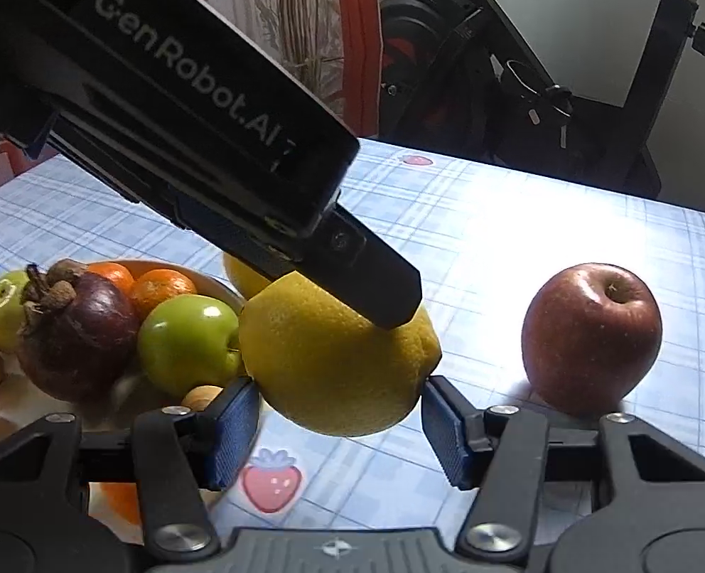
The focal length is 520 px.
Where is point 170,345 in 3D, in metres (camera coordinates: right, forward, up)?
(-0.074, 0.209, -0.025)

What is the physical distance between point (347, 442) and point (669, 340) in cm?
17.8

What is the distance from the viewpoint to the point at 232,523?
0.601ft

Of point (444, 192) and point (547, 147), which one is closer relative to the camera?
point (444, 192)

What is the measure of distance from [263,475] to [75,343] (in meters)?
0.093

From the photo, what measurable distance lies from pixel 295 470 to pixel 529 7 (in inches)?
52.63

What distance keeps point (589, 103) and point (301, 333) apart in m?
0.932

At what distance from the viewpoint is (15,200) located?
0.417 metres

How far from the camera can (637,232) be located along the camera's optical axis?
0.335 meters

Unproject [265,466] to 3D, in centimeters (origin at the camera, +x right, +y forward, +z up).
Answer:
(-3.4, 20.6, -7.3)

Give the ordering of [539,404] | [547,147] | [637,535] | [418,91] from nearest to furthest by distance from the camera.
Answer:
[637,535]
[539,404]
[547,147]
[418,91]

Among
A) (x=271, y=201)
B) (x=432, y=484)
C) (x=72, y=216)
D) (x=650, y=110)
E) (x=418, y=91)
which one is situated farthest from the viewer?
(x=418, y=91)

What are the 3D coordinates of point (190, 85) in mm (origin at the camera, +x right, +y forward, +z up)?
(-22, 68, 28)

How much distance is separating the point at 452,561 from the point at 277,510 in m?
0.150

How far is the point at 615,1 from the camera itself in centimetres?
99.2

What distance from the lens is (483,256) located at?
0.321 m

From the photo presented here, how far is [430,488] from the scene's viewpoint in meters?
0.195

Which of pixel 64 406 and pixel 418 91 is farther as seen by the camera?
pixel 418 91

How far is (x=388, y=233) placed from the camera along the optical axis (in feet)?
1.128

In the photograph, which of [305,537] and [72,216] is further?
[72,216]

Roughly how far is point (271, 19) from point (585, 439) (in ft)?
3.441

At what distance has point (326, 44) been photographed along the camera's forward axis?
1046mm

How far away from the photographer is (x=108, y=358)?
0.685ft
